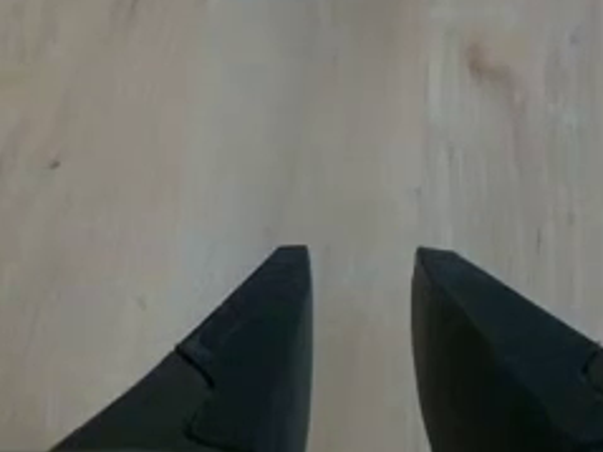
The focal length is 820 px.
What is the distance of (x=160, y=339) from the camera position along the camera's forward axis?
14.3 cm

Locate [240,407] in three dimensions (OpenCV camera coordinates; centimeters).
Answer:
(-0.5, 1.4, 6.6)

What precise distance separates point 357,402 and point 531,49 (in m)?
0.074

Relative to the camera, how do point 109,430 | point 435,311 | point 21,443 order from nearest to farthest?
point 109,430 < point 435,311 < point 21,443

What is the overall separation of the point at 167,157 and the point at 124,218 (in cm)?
1.3

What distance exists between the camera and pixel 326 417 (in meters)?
0.142

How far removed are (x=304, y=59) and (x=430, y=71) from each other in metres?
0.024

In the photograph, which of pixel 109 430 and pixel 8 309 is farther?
pixel 8 309

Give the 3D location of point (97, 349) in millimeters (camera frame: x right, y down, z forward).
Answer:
(-35, 21, 142)

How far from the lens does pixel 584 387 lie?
71mm

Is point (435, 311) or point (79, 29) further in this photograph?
point (79, 29)

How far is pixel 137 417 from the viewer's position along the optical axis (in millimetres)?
64

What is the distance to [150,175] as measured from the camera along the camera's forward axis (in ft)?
0.486

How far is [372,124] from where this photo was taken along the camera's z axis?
0.152 metres

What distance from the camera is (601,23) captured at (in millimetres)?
159

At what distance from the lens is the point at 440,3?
15.7 centimetres

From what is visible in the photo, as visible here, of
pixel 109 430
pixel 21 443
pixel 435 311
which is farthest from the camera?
pixel 21 443

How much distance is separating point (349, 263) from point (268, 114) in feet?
0.102

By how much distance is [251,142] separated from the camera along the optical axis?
0.493 feet

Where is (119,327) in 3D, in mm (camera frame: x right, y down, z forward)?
(-31, 17, 143)

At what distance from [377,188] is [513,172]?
0.084 ft

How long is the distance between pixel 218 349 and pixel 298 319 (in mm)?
11

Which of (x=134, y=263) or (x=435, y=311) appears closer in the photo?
(x=435, y=311)
